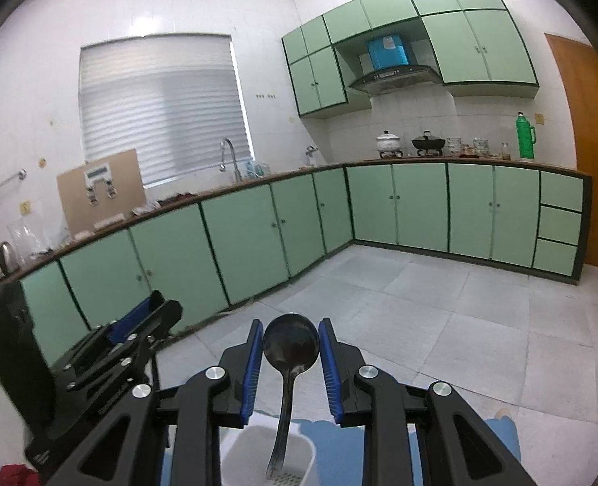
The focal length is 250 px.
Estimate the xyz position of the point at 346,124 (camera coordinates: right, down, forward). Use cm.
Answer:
(54.4, -136.0, 256.5)

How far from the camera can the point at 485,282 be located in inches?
50.87

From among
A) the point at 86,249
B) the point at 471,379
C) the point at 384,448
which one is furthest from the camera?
the point at 86,249

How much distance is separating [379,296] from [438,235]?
0.775 m

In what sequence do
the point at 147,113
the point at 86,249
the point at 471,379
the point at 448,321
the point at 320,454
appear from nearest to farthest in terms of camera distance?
1. the point at 320,454
2. the point at 471,379
3. the point at 86,249
4. the point at 448,321
5. the point at 147,113

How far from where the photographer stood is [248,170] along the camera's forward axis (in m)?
2.084

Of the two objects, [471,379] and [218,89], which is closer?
[471,379]

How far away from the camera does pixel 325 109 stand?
7.241ft

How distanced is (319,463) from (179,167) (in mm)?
1971

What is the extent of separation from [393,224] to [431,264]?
1.642 ft

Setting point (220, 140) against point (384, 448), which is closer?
point (384, 448)

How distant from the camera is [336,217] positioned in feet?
7.095

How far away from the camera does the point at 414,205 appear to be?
181.1cm

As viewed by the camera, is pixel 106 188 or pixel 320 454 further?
pixel 106 188

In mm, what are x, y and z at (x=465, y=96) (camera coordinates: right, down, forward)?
(1464, -1317, 1526)

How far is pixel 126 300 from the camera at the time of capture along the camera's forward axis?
106.7 centimetres

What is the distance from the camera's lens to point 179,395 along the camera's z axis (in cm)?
6.3

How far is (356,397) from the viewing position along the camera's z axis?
0.220ft

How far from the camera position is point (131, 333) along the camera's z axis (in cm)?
13.5

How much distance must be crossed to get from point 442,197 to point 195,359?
1947 millimetres

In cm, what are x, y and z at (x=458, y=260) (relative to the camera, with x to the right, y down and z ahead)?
(125.9, 11.4, 165.4)

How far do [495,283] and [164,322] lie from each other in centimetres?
179.1

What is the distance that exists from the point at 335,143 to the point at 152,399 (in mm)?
3013
